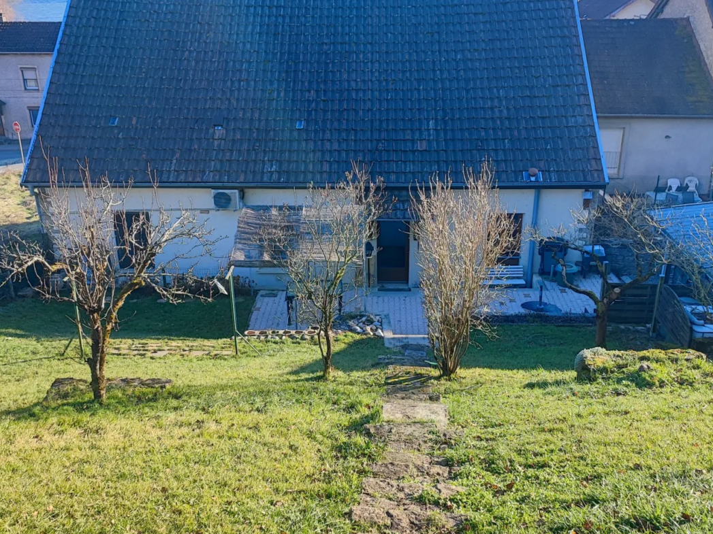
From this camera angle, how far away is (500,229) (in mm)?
10336

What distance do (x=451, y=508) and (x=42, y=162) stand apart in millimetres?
15487

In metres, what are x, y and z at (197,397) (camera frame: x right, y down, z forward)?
(-2.51, 2.07, 9.28)

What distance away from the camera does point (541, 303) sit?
15.5 metres

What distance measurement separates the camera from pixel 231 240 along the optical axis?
56.4ft

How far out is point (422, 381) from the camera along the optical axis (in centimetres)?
1019

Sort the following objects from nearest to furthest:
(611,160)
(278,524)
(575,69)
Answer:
1. (278,524)
2. (575,69)
3. (611,160)

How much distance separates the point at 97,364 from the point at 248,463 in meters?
3.27

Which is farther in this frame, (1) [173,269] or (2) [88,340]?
(1) [173,269]

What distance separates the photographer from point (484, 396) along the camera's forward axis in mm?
9227

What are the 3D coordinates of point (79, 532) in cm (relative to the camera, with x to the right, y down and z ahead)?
(-268, 258, 569)

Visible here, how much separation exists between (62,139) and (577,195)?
14844mm

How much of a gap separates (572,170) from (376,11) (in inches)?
323

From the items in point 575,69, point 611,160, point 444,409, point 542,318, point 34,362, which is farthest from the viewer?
point 611,160

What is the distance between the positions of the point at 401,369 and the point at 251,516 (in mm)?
5515

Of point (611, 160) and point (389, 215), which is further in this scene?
point (611, 160)

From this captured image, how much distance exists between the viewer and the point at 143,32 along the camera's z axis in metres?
18.4

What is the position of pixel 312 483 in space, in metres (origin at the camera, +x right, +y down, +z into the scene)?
(-0.49, 2.42, 6.54)

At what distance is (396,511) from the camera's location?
5936mm

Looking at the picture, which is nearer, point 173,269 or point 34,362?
point 34,362

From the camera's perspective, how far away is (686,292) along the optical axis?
45.6 ft

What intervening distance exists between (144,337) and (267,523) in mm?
9060

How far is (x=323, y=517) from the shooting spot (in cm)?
591
